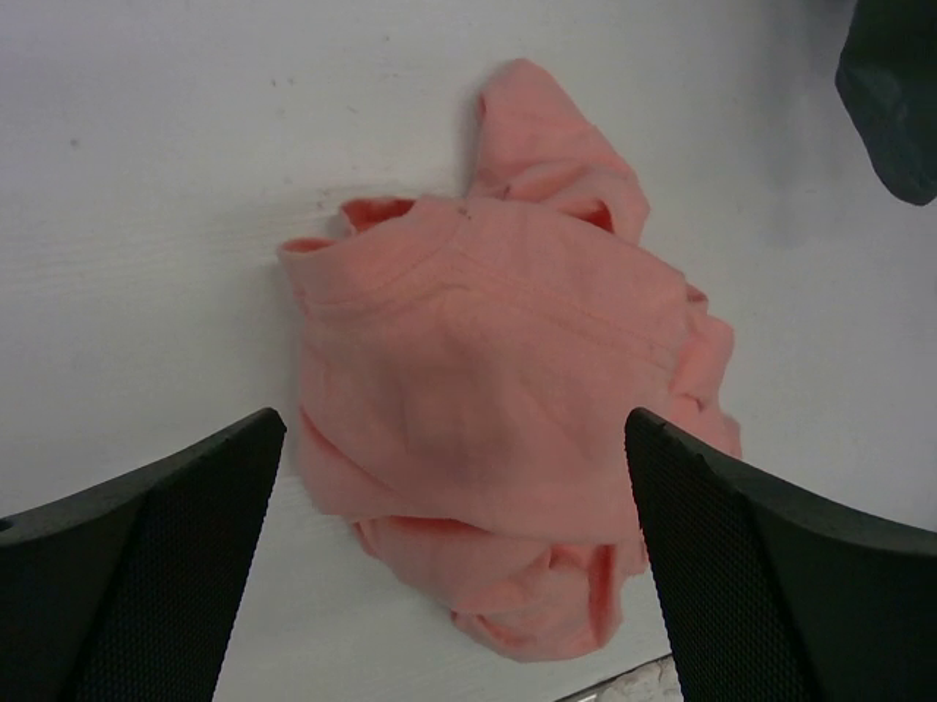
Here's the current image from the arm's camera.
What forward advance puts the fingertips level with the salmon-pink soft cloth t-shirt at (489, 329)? 6.0 cm
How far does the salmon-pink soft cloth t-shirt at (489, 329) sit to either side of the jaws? 1.3 cm right
